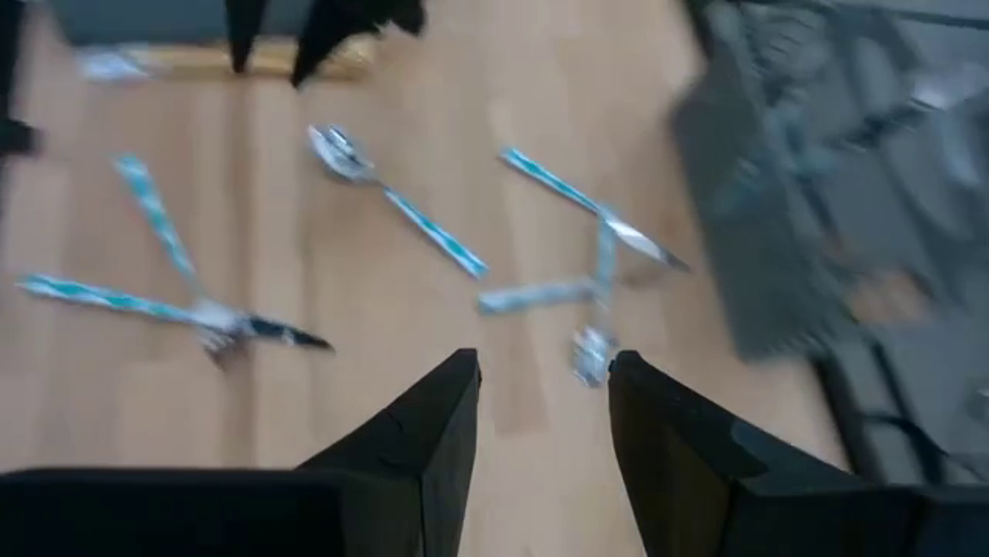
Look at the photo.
Along the gripper's pointing direction, the blue-and-white handle at (458, 252) lies ahead of the fingertips by 0.345 meters.
The striped handle at (42, 285) lies roughly 0.447 meters from the fingertips.
Taken left-right from the claw, the blue-and-white handle at (458, 252) is located 0.047 meters to the left.
